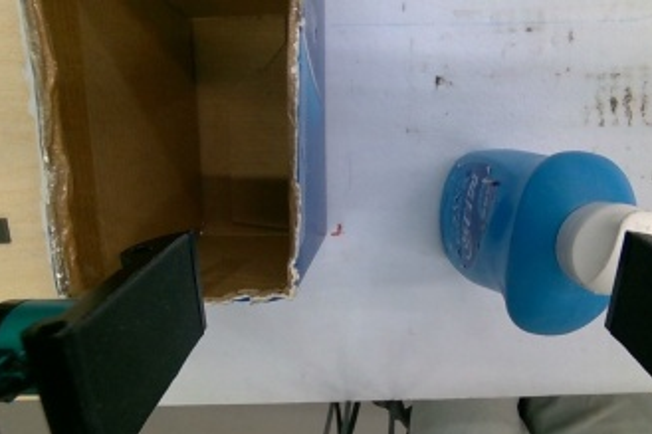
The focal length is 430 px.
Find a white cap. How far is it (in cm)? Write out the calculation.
Location: (595, 226)
Endpoints: (570, 277), (631, 206)
Apparent size = √((631 - 570)² + (277 - 206)²) = 94 px
Physical size ≈ 3.1 cm
Distance from the camera = focal length · physical size / apparent size = 430 · 3.1 / 94 = 14.2 cm
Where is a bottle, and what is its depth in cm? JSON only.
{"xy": [540, 213], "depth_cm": 17.1}
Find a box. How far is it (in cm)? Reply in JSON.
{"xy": [179, 82], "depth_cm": 28.4}
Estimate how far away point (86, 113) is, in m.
0.18
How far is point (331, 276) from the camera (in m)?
0.34
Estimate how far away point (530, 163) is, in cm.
20.0
